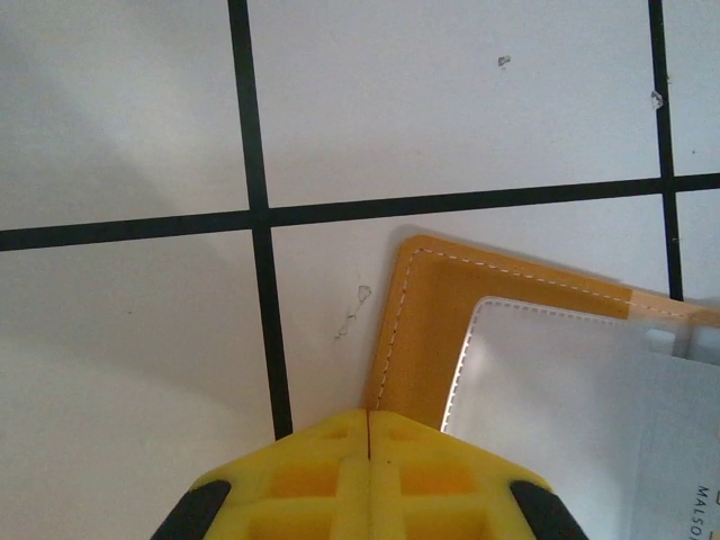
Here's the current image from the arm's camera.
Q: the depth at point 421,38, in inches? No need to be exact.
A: Somewhere near 4 in.
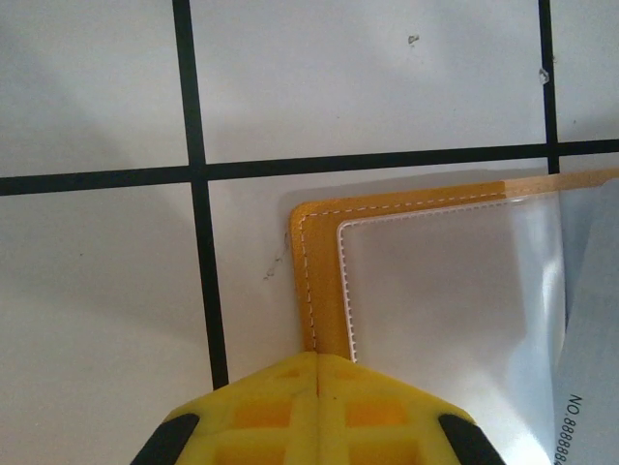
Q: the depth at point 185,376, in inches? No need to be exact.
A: Somewhere near 4 in.
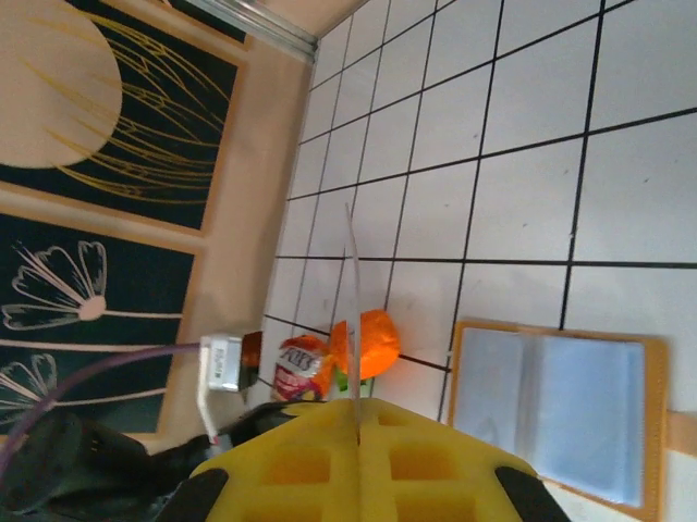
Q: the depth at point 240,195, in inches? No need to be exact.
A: Somewhere near 31 in.
